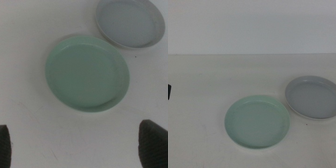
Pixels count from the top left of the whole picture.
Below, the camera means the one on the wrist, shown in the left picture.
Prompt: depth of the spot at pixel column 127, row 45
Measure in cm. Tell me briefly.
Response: I'd say 55.4 cm.

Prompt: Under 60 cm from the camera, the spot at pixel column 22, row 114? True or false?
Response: True.

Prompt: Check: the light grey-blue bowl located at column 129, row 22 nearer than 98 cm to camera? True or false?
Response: True.

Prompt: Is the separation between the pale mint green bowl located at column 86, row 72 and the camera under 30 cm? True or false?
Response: False.

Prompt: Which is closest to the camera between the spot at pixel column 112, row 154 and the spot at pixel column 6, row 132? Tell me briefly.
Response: The nearer one is the spot at pixel column 6, row 132.

